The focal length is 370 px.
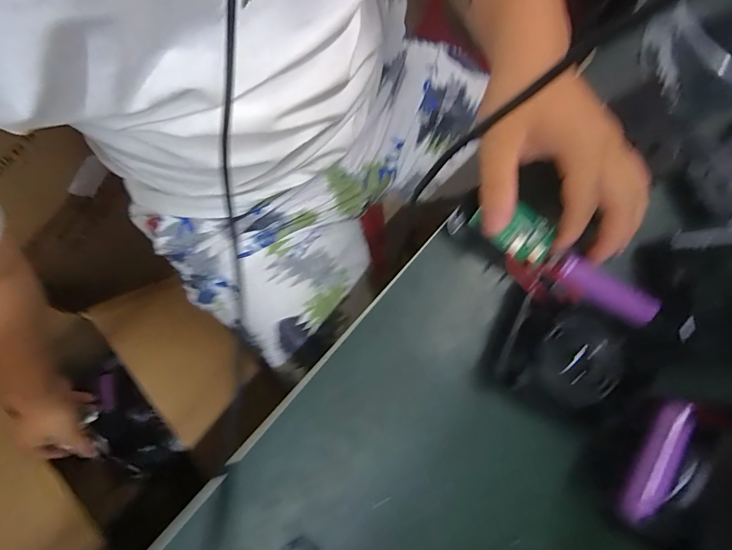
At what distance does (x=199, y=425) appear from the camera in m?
0.650

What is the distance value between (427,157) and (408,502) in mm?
408

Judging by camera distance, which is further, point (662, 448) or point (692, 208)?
point (692, 208)

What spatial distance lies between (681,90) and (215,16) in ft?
1.158

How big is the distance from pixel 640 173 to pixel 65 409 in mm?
661

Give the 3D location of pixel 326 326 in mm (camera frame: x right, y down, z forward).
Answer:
(-47, 60, 443)

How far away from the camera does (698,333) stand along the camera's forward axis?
259 mm

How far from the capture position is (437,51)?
480 millimetres

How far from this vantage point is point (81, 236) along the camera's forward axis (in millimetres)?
647

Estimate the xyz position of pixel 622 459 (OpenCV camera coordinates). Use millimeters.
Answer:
(150, 108, 219)

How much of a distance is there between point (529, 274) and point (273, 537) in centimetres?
23.3

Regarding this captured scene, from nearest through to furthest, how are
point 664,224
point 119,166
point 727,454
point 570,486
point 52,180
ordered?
1. point 727,454
2. point 570,486
3. point 664,224
4. point 119,166
5. point 52,180

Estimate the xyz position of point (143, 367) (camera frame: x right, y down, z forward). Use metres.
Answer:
(-0.385, 0.159, 0.648)

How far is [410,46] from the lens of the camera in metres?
0.464

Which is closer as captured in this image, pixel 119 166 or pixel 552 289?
pixel 552 289

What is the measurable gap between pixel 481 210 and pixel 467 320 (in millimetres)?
78

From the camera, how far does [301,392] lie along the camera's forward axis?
25.4 cm

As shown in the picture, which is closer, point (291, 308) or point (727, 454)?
point (727, 454)

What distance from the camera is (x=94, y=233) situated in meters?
0.662

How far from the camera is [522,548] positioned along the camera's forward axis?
0.770ft

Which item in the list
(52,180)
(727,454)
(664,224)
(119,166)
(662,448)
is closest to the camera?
(727,454)

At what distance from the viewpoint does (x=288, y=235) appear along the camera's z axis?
43.1cm

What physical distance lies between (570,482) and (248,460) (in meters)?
0.205
